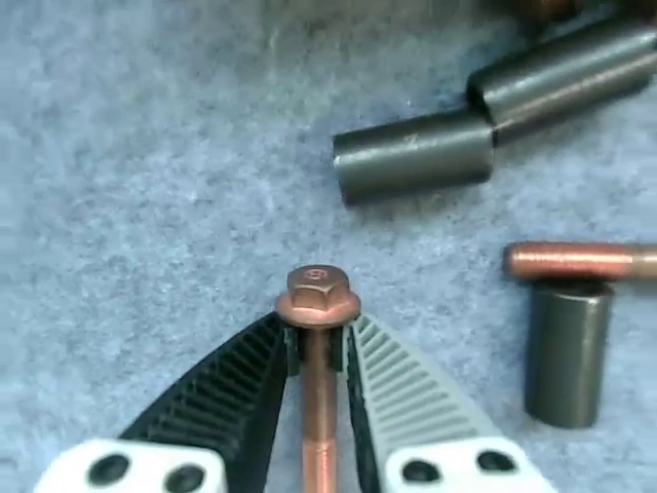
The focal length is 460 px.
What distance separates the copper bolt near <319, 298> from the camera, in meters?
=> 0.105
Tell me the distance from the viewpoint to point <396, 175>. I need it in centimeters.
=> 10.1
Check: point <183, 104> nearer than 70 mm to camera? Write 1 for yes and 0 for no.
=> 0
